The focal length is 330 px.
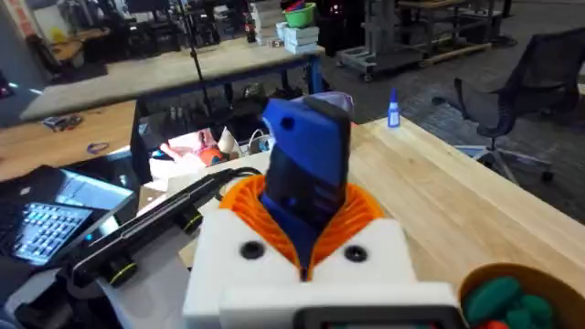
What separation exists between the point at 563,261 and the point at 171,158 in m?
1.059

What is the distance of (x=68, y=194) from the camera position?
0.822m

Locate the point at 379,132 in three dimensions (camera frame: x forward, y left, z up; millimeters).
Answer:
(965, -240, 80)

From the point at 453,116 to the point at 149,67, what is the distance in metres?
2.483

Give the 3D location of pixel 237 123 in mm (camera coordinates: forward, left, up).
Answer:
(2772, 492, 297)

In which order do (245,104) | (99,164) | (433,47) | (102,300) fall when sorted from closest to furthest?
(102,300)
(99,164)
(245,104)
(433,47)

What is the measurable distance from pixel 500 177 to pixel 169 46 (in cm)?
282.7

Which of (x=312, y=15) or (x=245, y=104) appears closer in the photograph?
(x=312, y=15)

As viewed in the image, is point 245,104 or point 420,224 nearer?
point 420,224

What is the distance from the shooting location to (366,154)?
86.5cm

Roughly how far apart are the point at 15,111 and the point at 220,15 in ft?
6.543

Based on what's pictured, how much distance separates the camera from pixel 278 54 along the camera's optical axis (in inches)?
90.37

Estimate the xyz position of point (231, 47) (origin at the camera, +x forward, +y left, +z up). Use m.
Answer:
(2.611, 0.506, 0.874)

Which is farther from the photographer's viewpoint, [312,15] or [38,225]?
[312,15]

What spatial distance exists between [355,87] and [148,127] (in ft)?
7.304

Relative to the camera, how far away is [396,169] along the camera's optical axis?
0.793 meters

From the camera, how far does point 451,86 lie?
3.501 metres

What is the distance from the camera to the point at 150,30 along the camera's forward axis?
10.832 feet

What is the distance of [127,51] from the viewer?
298.8cm

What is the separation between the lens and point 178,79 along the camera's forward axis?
2.060 m

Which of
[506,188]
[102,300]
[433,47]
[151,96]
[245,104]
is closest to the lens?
[102,300]

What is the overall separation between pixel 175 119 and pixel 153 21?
48.57 inches

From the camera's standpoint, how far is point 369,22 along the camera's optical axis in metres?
3.913
